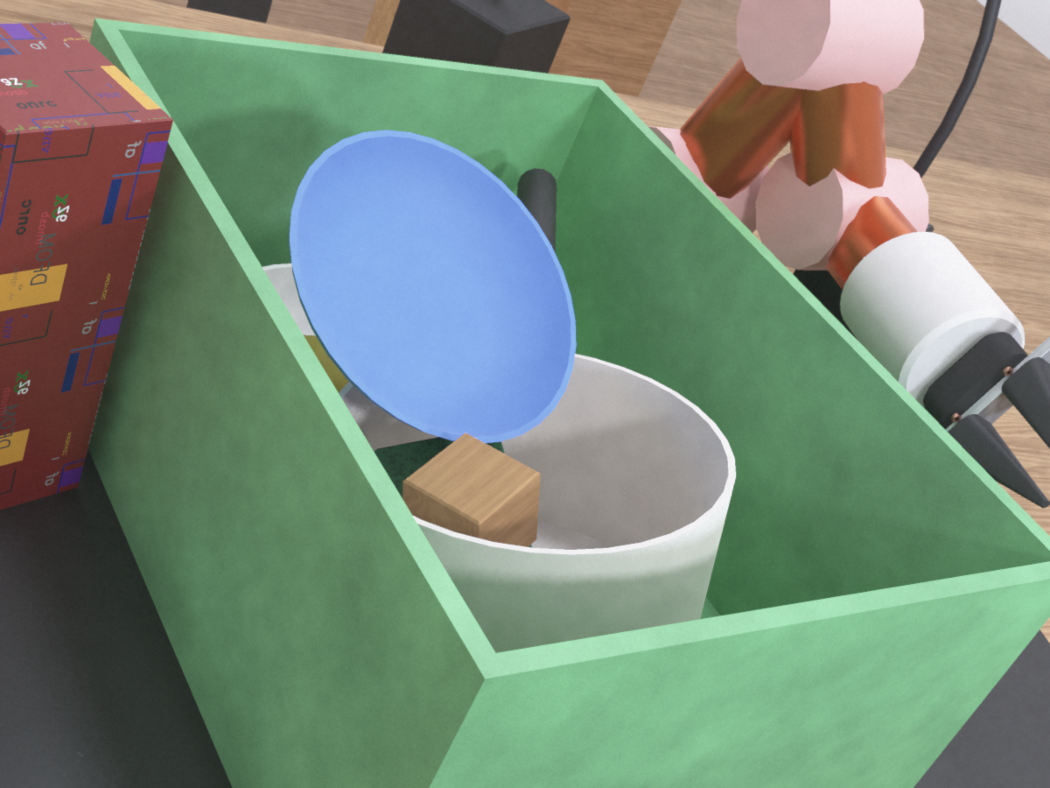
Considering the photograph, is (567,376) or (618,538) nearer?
(567,376)

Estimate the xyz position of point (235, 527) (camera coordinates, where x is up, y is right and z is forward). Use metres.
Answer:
(-0.052, -0.112, 0.560)

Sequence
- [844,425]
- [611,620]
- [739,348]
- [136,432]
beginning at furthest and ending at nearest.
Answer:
[739,348], [844,425], [136,432], [611,620]

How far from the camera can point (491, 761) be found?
1.504 feet

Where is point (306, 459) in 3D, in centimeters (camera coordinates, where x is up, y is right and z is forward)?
(-2.3, -7.7, 51.0)

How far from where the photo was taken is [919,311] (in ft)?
2.404

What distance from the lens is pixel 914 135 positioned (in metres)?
4.624

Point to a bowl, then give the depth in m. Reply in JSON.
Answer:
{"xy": [431, 286], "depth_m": 0.659}

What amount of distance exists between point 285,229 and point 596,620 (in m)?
0.341

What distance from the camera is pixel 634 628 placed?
55.8 cm

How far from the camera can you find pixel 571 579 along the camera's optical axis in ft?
1.746

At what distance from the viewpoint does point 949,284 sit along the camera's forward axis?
737 millimetres

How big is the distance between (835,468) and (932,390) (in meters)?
0.081

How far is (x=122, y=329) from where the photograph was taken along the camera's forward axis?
65.2 centimetres

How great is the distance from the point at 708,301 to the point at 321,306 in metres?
0.239

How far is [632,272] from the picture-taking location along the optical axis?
814 mm

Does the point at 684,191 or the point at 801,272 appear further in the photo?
the point at 801,272

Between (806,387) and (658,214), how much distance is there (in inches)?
5.61
